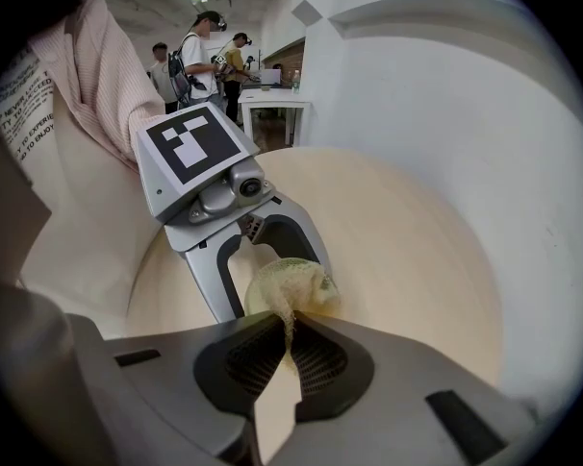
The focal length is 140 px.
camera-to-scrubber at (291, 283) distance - 107 mm
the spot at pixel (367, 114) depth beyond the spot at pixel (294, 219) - 488 mm
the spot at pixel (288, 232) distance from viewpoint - 145 mm
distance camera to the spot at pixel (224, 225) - 98 mm
